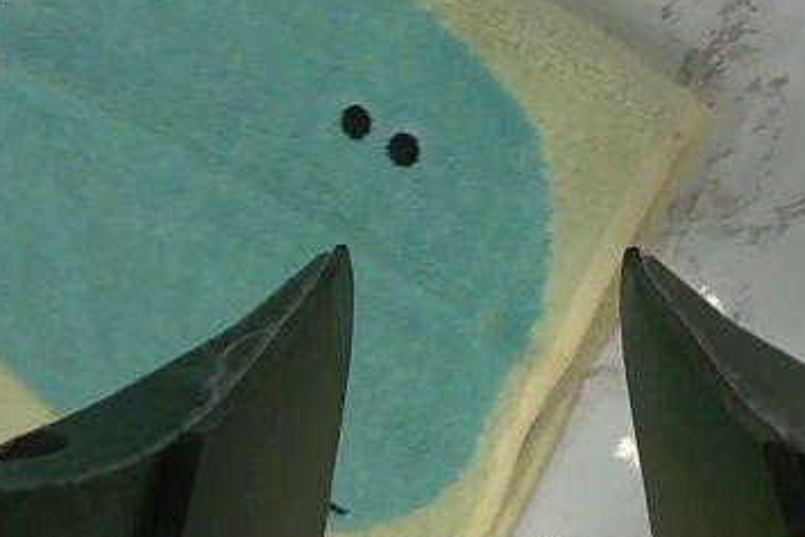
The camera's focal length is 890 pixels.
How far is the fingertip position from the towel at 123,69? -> ~5.5 inches
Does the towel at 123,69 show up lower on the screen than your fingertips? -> no
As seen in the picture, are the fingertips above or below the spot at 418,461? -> above
